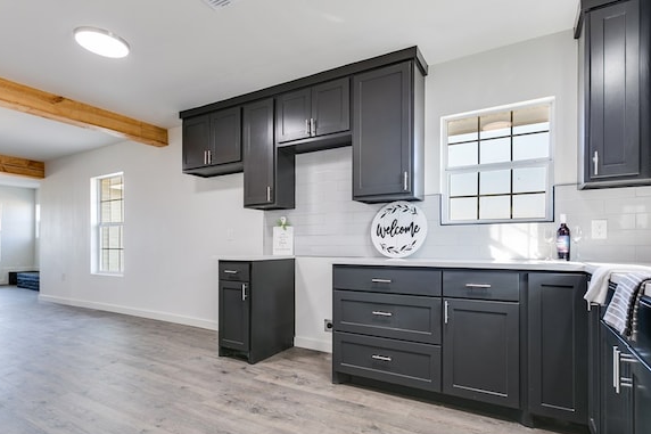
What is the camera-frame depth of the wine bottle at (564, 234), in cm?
233.2
